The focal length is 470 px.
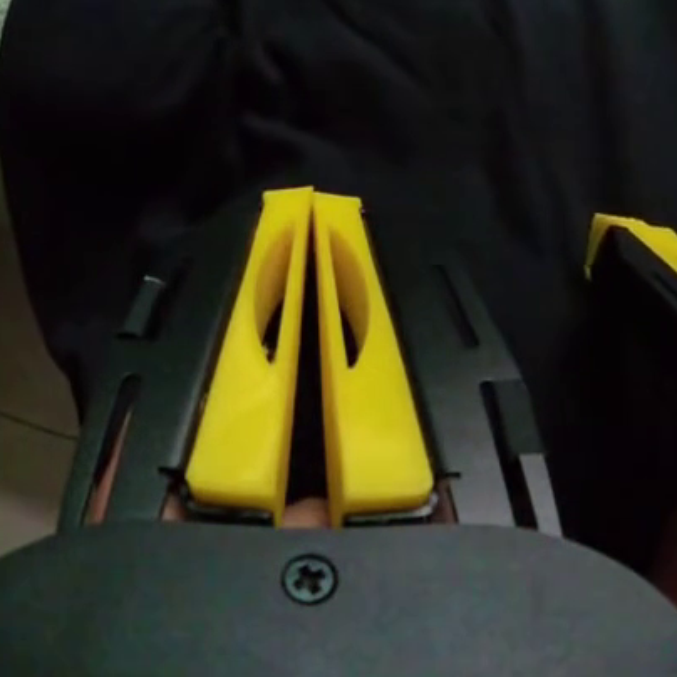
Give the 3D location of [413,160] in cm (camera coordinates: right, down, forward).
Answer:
(3.8, -8.6, 21.8)

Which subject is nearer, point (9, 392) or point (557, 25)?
point (557, 25)

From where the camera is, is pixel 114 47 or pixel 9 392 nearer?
pixel 114 47

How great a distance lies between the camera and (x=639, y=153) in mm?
205

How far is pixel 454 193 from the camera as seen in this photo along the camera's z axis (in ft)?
0.71

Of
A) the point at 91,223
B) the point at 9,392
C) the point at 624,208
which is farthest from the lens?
the point at 9,392

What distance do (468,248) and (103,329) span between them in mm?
194

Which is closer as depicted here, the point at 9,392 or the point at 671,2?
the point at 671,2

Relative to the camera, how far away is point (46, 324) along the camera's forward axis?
249 mm

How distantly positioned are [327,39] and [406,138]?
0.07 m

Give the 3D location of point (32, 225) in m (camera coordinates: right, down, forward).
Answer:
(-0.180, -0.058, 0.236)

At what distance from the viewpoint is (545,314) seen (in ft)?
0.68

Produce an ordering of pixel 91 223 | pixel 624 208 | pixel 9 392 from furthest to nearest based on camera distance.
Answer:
pixel 9 392 > pixel 91 223 > pixel 624 208

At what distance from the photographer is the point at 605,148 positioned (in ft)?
0.68

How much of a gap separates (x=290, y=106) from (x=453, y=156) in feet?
0.28

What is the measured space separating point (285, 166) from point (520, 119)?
124mm

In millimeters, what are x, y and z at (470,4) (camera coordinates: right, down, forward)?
(77, -181, 212)

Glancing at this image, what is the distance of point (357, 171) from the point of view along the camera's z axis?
21.8cm

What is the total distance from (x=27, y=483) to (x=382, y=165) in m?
0.78

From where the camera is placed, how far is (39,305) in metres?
0.25

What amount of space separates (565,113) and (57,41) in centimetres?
28.9

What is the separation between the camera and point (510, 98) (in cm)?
21.4

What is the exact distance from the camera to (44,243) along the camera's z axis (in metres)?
0.24
